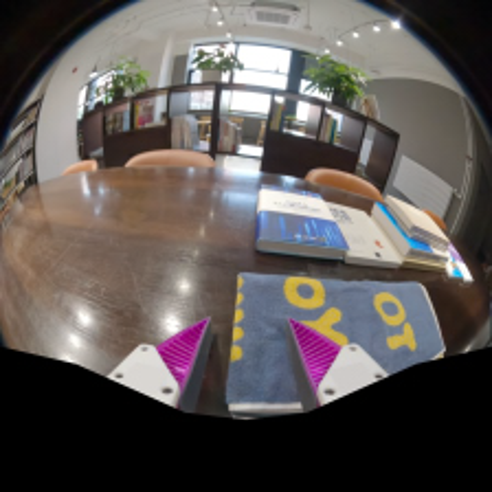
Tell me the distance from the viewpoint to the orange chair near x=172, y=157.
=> The orange chair near x=172, y=157 sits about 64.6 cm away.
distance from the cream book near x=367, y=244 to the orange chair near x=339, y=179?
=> About 45.1 cm apart.
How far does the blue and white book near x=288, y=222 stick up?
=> It's 3.2 cm tall.
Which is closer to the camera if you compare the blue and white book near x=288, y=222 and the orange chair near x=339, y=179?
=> The blue and white book.
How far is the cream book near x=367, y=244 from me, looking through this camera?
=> Somewhere near 32.4 cm.
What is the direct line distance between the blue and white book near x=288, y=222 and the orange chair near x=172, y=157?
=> 56.9 cm or so.
